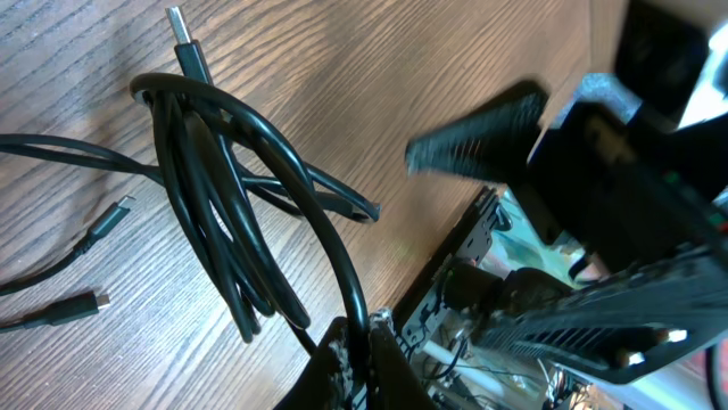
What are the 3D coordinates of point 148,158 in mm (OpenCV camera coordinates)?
(-140, -30, 236)

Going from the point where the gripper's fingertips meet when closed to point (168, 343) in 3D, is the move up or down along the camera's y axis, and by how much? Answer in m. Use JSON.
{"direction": "down", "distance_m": 0.070}

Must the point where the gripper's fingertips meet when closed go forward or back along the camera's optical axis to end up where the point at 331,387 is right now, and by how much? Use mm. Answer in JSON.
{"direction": "back", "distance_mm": 35}

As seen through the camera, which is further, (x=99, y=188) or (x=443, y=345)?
(x=443, y=345)

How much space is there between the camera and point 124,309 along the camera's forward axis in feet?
0.816

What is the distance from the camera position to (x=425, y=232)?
474mm

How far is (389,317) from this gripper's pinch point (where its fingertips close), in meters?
0.354

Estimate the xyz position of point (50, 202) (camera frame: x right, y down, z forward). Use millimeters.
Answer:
(-179, -2, 207)

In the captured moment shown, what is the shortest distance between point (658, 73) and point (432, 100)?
0.956 ft

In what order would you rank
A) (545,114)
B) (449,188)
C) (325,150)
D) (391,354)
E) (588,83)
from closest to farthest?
(391,354) < (325,150) < (449,188) < (545,114) < (588,83)

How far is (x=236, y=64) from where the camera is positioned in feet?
0.851

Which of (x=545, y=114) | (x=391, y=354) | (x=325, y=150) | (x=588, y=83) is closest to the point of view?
(x=391, y=354)

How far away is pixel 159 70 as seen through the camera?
22.8 centimetres

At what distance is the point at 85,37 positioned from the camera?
0.200 metres

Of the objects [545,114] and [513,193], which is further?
[545,114]

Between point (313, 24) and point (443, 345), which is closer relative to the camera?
point (313, 24)

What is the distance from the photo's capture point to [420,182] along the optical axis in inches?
17.33

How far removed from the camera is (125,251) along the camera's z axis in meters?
0.240

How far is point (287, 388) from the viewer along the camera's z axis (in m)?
0.374

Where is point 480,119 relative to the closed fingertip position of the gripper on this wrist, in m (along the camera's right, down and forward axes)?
(0.060, -0.078, 0.093)

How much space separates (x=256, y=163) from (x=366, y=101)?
126 millimetres

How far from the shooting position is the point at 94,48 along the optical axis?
8.03 inches

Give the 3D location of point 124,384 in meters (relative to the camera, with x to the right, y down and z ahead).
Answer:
(-0.172, 0.127, 0.261)

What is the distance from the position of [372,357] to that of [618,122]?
0.171 metres

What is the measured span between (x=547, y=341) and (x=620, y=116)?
0.114 meters

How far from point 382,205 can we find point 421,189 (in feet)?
0.217

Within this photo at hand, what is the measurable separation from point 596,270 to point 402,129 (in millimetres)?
255
